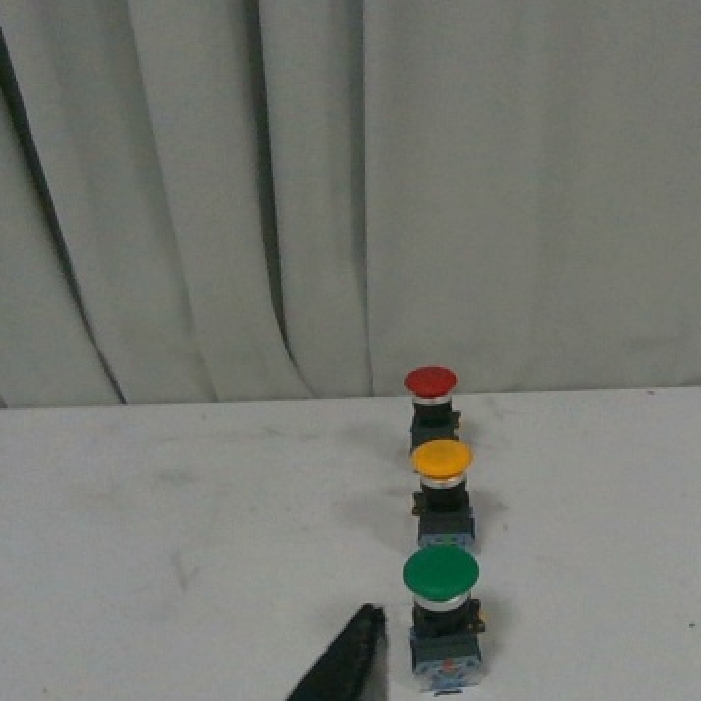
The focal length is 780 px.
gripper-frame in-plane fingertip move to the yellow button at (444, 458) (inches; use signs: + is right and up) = (-0.8, -7.1)
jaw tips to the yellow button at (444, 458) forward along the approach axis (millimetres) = 331
